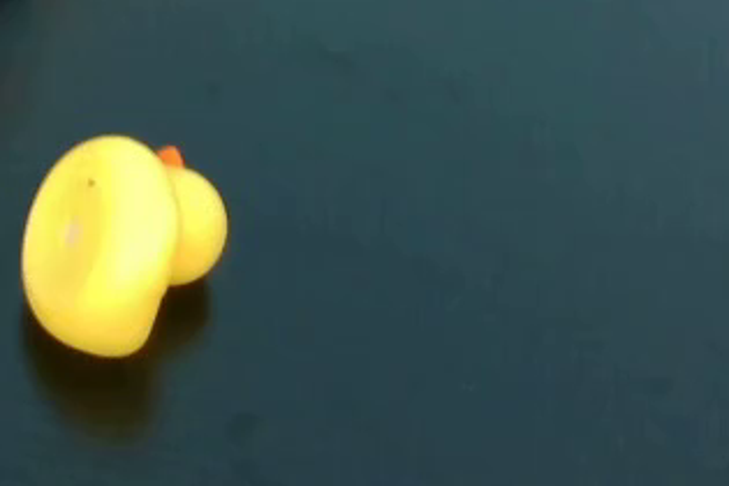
Query: Could a parallel gripper set to 0.13 m close around the duck at [123, 227]?
Result: yes
